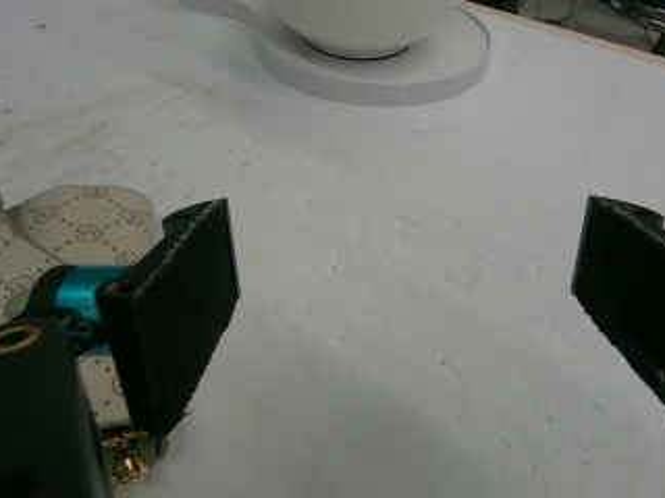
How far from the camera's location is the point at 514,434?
140mm

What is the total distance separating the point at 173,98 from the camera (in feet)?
0.892

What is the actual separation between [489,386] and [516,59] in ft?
0.879

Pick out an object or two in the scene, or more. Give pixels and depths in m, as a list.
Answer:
- gold-coloured metal fitting (129, 467): 0.127 m
- pouch (3, 270): 0.144 m

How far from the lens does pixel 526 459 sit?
0.442 feet

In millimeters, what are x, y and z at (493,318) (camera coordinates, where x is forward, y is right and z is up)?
(170, 62, -27)

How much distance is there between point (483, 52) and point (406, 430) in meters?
0.262

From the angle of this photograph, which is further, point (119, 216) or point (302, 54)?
point (302, 54)

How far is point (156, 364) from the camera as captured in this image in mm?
77

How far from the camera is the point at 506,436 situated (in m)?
0.140

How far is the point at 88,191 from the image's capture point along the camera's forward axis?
0.586 feet

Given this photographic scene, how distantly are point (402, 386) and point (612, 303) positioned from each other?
0.078m

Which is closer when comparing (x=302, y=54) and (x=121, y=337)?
(x=121, y=337)

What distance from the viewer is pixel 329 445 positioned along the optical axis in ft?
0.457

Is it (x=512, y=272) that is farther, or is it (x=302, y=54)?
(x=302, y=54)

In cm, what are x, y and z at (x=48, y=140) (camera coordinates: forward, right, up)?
(24.2, -14.4, 5.6)

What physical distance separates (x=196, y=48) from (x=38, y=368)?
0.303 metres

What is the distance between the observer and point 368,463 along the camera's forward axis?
0.443 ft
